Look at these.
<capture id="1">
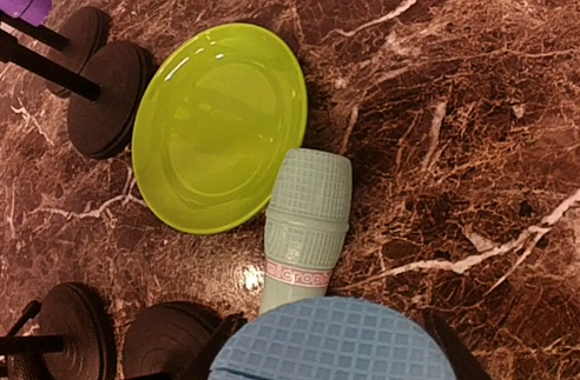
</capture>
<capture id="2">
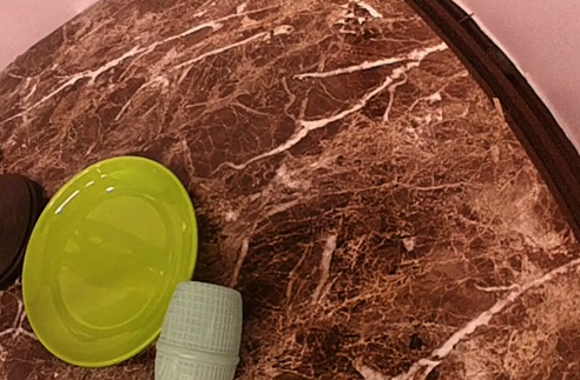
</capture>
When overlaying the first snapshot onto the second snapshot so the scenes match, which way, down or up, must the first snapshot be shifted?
down
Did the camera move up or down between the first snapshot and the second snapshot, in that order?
up
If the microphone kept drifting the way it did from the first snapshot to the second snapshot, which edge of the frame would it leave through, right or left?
left
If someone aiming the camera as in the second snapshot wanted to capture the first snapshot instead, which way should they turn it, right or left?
left
